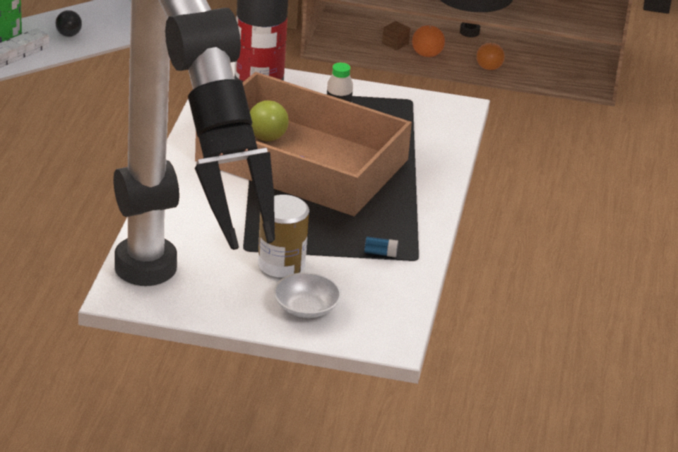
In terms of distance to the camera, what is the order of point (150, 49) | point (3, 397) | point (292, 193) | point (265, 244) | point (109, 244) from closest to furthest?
point (150, 49) → point (265, 244) → point (292, 193) → point (3, 397) → point (109, 244)

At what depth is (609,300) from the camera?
158.77 inches

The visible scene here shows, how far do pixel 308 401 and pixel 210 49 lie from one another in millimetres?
1289

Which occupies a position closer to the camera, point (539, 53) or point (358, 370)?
point (358, 370)

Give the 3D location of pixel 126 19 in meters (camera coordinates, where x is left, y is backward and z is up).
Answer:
(0.530, -4.858, 0.514)

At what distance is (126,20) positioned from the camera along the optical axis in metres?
4.856

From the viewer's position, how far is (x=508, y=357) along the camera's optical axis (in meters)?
3.857

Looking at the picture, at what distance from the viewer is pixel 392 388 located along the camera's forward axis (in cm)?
375.6

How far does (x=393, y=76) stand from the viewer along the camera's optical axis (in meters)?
4.726

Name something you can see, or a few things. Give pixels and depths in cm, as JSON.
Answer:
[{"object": "bowl", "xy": [307, 294], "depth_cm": 297.7}]

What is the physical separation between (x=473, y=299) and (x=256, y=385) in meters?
0.535

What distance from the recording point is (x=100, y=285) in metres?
2.970

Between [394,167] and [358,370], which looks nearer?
[358,370]

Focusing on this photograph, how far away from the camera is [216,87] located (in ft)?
8.307

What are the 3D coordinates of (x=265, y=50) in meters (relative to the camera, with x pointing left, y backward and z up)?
(0.126, -3.365, 0.302)

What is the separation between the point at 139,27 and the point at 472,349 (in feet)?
4.486

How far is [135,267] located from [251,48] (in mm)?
571

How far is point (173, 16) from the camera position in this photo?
255.8cm
